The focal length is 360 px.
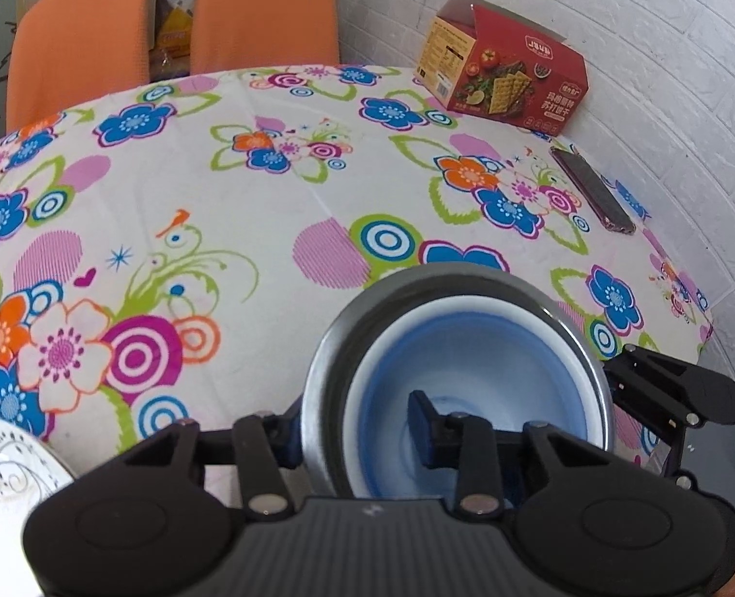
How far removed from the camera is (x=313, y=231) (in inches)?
9.48

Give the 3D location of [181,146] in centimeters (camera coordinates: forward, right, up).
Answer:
(26.4, -16.2, 13.3)

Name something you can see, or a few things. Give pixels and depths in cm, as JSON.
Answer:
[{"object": "white-and-blue bowl", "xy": [486, 347], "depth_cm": 15.6}]

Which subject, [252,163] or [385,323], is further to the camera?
[252,163]

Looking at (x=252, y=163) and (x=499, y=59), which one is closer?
(x=252, y=163)

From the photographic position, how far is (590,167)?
0.450m

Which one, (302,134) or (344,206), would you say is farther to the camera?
(302,134)

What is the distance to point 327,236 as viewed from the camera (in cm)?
24.1

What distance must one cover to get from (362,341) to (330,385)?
0.067 ft

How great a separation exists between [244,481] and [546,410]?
0.442 feet

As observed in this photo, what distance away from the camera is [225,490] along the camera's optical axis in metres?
0.135

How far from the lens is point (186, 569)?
0.039 m

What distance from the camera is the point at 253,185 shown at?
25.4cm

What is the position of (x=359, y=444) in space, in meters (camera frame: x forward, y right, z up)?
(0.111, -0.003, -0.047)

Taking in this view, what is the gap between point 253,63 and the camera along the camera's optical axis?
2.270ft

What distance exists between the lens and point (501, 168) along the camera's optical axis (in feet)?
1.189

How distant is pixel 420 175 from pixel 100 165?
0.943 feet

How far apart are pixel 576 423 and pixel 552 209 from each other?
28.6cm
